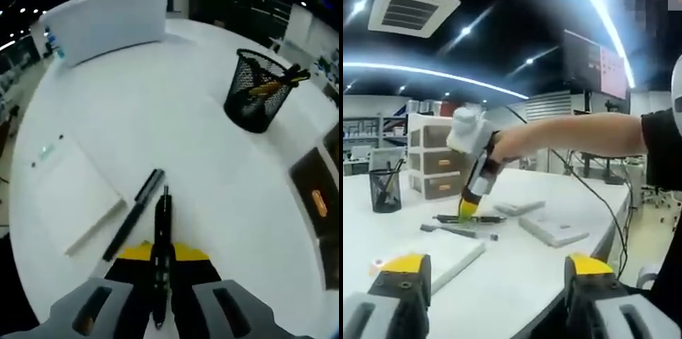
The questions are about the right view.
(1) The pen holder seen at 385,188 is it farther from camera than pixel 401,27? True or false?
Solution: false
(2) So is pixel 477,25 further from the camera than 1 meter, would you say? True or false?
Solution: true
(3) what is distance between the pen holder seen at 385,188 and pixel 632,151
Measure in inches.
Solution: 20.7 inches
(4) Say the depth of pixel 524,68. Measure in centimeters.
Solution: 381.2 centimeters
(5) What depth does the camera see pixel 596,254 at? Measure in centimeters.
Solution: 26.0 centimeters
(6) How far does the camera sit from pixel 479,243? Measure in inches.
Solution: 9.6 inches
